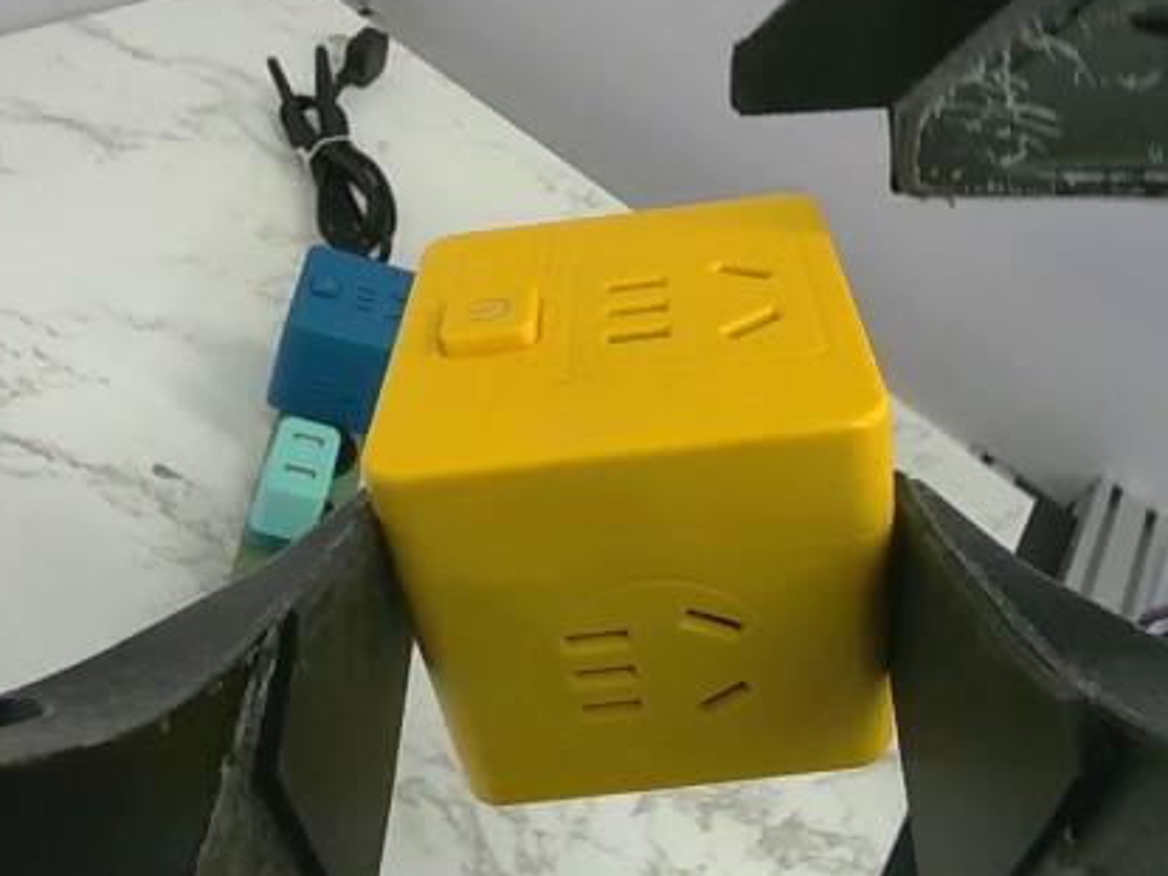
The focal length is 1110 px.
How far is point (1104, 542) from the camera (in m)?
0.766
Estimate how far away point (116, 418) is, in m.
0.531
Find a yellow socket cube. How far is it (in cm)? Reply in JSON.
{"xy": [637, 508], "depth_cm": 12.1}
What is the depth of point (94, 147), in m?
0.648
